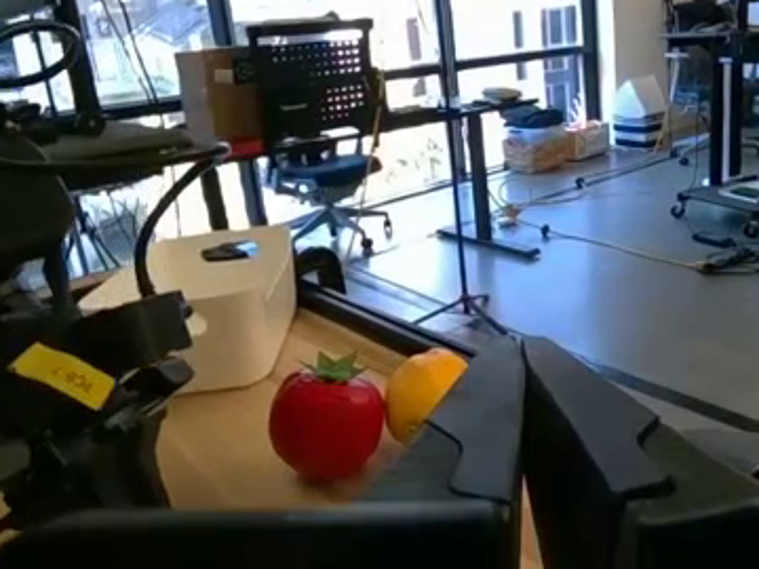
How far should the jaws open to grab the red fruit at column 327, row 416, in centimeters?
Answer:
roughly 6.6cm
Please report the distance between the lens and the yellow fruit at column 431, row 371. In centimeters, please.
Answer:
Its depth is about 41.9cm.
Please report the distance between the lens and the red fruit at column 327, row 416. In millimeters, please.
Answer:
Around 385mm.
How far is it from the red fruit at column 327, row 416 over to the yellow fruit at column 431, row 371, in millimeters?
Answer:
It's about 69mm.
